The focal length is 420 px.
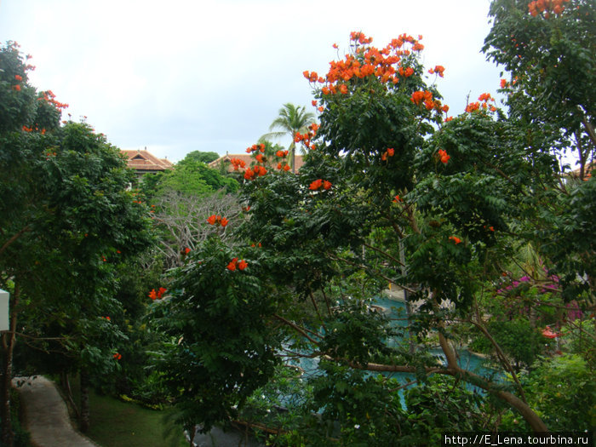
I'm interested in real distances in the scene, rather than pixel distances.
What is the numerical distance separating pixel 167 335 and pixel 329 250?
1848 mm

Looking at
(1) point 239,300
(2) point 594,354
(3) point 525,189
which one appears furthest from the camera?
(2) point 594,354

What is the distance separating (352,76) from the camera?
15.5 ft

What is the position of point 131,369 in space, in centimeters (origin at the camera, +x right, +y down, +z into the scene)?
(-402, 352, 1022)

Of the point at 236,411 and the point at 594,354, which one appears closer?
the point at 236,411

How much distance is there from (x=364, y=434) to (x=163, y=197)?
1973 centimetres

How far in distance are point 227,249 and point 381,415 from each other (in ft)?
6.60

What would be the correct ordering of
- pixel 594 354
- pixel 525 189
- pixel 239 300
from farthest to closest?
pixel 594 354, pixel 525 189, pixel 239 300

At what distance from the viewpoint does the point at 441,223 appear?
3705 millimetres

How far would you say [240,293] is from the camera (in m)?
3.56

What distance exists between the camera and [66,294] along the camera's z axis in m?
6.37

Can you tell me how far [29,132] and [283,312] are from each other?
4441mm

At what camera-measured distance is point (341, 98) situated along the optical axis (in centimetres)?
450

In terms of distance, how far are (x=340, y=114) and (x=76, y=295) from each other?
5.11 m

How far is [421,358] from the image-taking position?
422cm

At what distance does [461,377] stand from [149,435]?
7.90 m

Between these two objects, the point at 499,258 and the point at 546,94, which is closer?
the point at 546,94

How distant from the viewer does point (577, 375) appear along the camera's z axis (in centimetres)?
484

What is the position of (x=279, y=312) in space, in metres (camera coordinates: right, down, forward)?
(-0.19, 0.93, 4.45)

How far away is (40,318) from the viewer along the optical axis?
737 centimetres

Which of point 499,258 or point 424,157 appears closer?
point 424,157

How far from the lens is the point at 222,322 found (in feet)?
11.8

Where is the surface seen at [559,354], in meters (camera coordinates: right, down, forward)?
(6.00, 3.01, 9.70)
